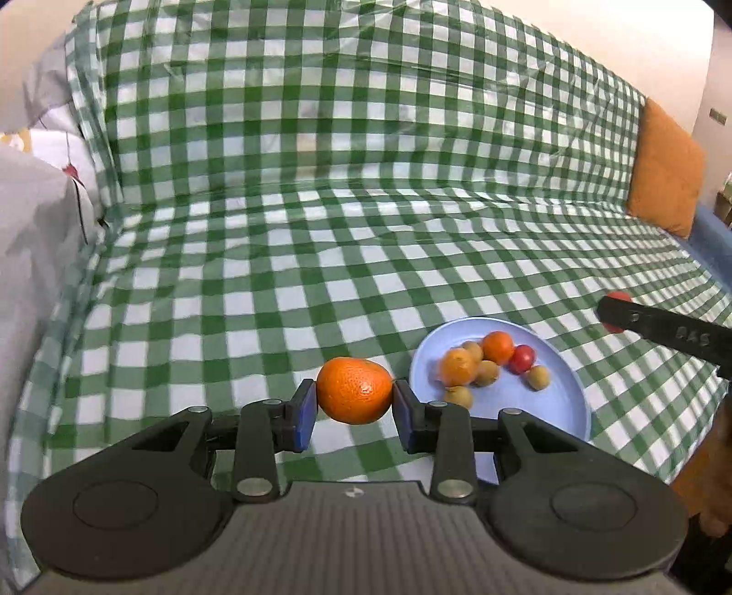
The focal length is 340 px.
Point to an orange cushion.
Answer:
(666, 176)

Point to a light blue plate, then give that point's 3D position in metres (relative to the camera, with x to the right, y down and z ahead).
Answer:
(556, 403), at (0.215, 0.106, 0.313)

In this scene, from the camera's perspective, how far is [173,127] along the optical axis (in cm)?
42.5

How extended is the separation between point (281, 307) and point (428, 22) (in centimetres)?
57.2

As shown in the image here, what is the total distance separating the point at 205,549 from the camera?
0.04 m

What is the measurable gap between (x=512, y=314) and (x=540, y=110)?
53.5 centimetres

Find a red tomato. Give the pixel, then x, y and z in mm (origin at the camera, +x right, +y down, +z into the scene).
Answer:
[523, 358], at (177, 57, 332)

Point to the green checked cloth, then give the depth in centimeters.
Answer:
(320, 229), 49.4 centimeters

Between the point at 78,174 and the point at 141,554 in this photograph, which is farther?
the point at 78,174

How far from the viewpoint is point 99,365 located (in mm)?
270

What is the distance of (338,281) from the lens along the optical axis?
0.42m

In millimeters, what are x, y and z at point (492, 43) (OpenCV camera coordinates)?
(277, -537, 501)

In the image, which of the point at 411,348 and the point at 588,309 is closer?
the point at 411,348

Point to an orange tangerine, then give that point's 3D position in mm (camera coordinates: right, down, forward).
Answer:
(355,389), at (-1, 34, 135)

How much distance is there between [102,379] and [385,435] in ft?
0.92

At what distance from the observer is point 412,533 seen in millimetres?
48

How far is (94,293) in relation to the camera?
13.28 inches

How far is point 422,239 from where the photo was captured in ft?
1.66

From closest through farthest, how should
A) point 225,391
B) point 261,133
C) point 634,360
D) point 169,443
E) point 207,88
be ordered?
point 169,443 < point 225,391 < point 634,360 < point 207,88 < point 261,133

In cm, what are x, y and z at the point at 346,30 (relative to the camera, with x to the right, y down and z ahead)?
(-1.9, -45.5, 42.8)

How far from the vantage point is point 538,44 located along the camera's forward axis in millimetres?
519

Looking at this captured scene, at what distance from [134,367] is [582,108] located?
1.04 metres
